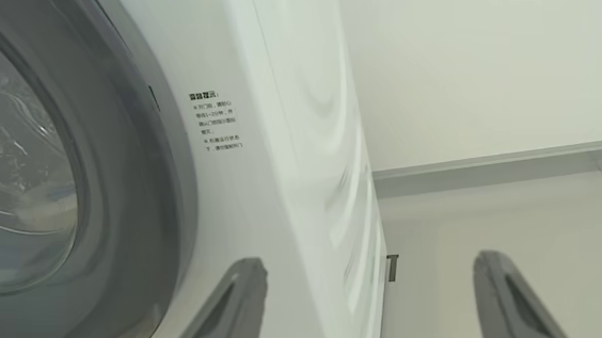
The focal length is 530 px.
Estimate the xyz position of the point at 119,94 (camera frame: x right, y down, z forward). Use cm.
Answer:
(-12.1, -5.0, 37.5)

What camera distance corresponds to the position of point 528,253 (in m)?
0.88

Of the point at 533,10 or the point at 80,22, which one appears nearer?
the point at 80,22

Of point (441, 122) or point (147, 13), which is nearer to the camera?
point (147, 13)

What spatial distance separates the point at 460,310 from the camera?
787 millimetres

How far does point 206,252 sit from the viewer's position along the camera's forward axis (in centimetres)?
46.7

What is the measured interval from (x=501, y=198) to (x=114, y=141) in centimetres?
87.0

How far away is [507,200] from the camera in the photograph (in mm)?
1051

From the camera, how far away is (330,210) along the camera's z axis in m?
0.54

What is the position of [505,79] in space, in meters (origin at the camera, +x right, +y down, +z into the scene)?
(0.395, -0.175, 0.992)

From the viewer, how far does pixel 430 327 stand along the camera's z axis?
30.45 inches

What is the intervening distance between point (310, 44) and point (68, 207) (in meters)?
0.27

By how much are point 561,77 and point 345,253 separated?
65.8 centimetres

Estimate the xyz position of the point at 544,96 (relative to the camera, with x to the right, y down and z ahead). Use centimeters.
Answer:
(48.0, -14.5, 99.7)

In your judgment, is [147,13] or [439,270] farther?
[439,270]

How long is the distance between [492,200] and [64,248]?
33.07 inches

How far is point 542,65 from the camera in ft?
3.19

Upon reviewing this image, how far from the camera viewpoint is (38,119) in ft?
1.48

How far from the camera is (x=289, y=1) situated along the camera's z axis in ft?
1.56

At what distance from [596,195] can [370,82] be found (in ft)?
1.66

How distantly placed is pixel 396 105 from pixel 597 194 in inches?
17.57
